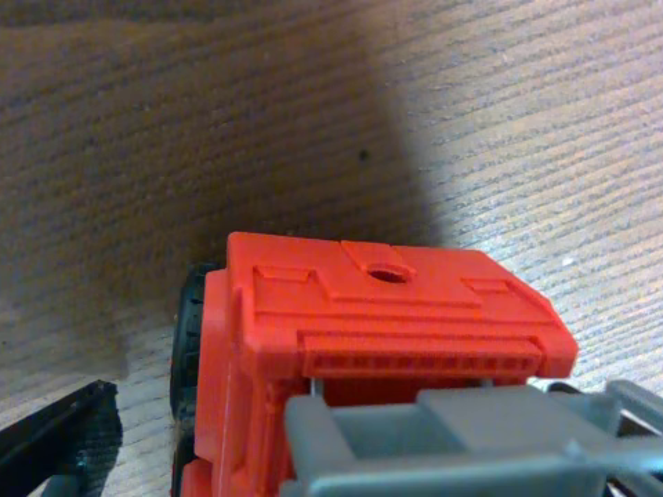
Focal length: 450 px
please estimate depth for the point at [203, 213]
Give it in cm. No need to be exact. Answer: 10 cm
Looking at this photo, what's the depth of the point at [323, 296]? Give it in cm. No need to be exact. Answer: 6 cm
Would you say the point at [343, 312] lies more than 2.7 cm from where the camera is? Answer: yes
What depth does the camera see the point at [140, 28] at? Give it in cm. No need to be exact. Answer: 8 cm
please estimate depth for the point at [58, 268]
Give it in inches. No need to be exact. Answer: 4 in
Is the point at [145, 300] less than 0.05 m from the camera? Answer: no
